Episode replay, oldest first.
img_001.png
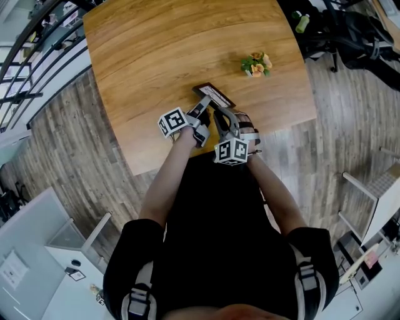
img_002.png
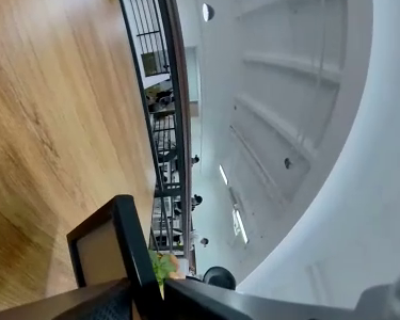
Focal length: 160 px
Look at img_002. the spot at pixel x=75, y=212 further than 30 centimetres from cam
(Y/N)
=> N.
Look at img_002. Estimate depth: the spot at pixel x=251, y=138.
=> Approximately 523.4 centimetres.
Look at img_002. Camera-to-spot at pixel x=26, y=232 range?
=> Approximately 7.6 centimetres.
